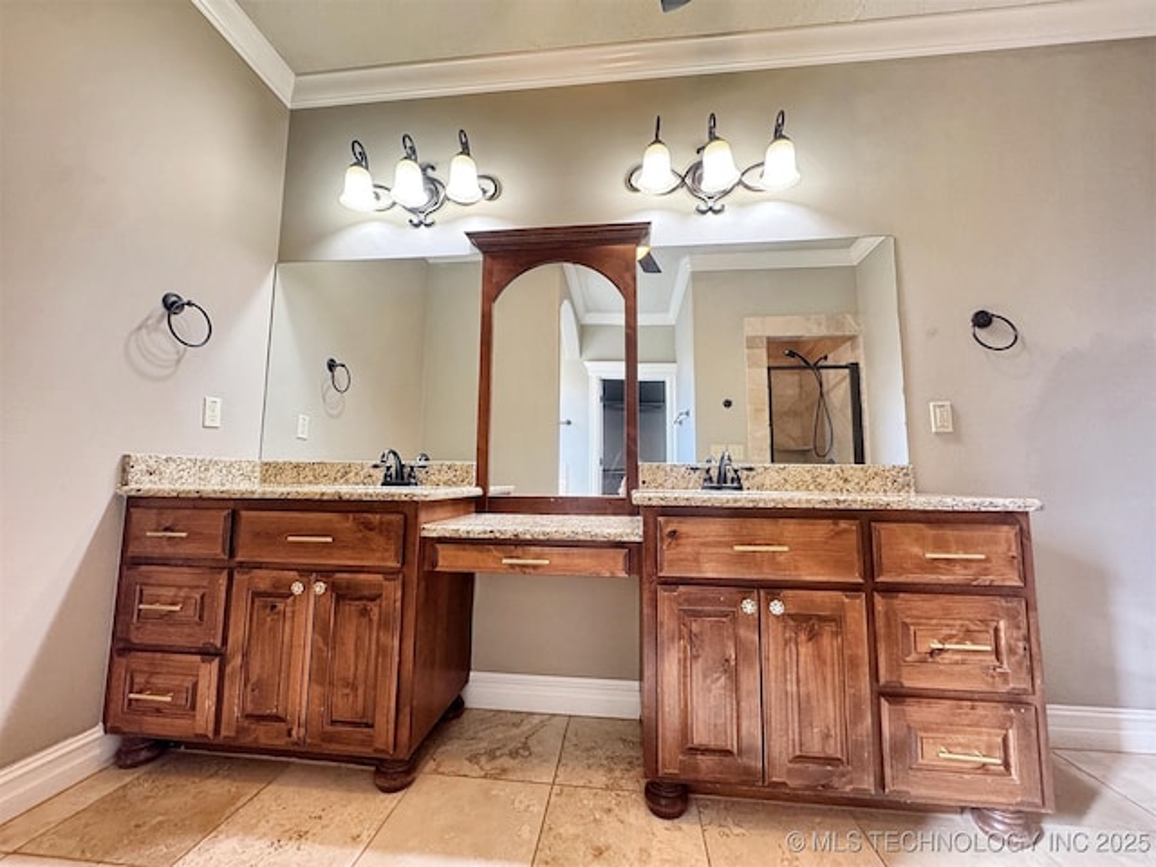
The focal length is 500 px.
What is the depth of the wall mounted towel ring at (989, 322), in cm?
176.3
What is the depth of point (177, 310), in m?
1.66
